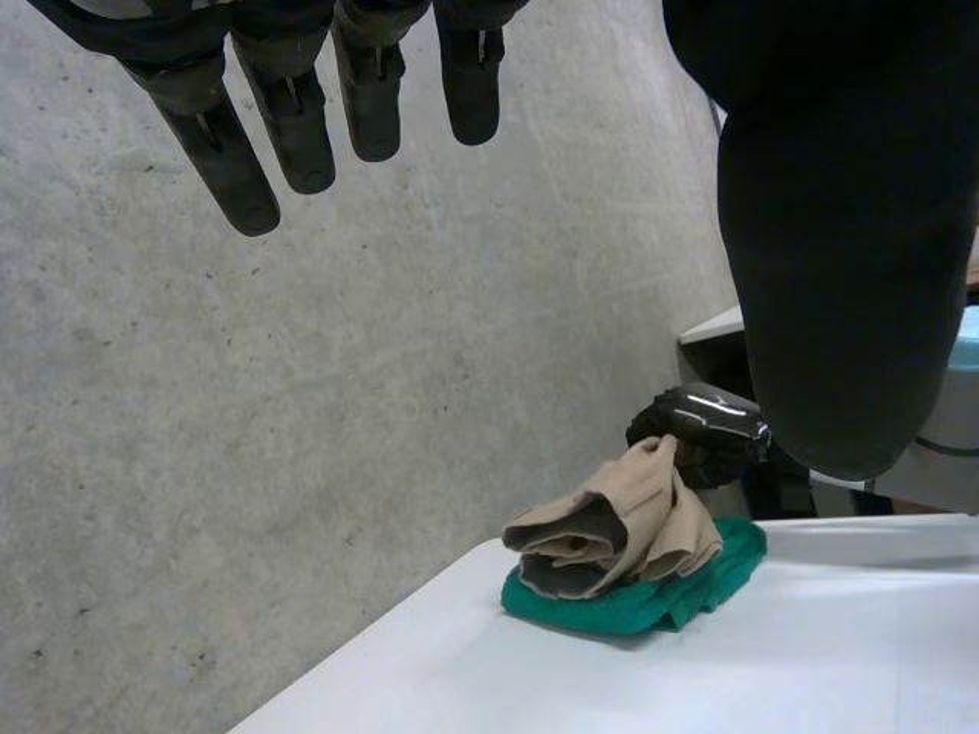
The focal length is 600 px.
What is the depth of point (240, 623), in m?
0.608
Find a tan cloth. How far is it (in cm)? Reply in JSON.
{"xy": [620, 535], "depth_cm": 53.4}
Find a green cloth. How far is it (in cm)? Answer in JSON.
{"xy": [643, 600], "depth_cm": 49.6}
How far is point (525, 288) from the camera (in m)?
1.139
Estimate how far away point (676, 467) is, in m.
0.565
